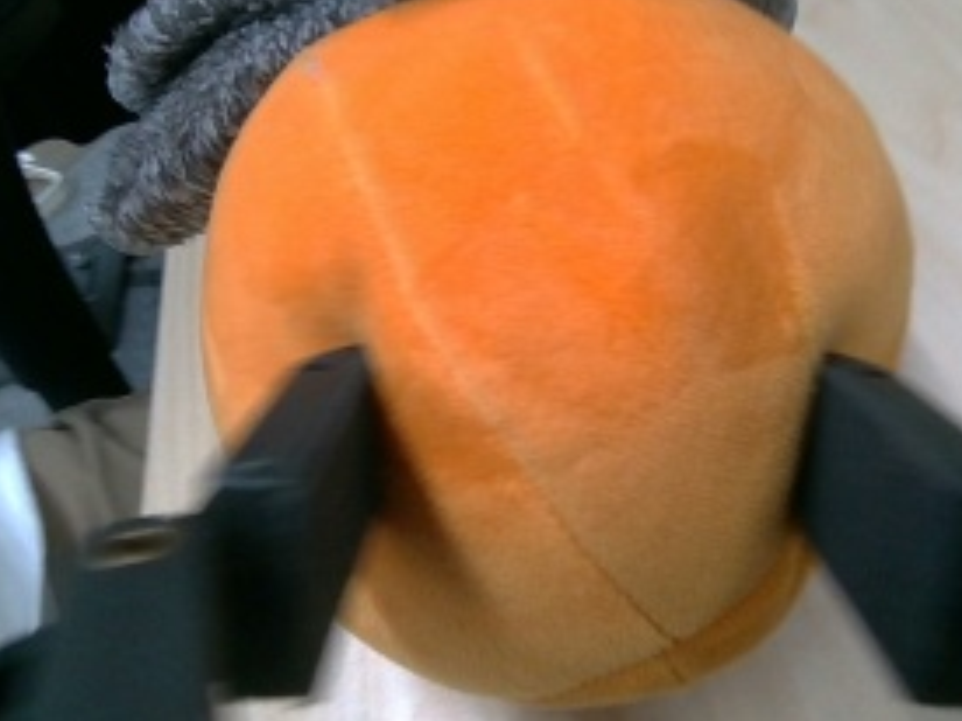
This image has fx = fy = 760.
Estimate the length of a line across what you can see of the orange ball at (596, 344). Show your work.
Actual span ≈ 8.1 cm
Edges: (220, 185), (800, 431)
Apparent span = sqrt((800 - 220)^2 + (431 - 185)^2) = 630 px
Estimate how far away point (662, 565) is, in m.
0.09
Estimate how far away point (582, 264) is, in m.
0.08
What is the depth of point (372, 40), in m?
0.10
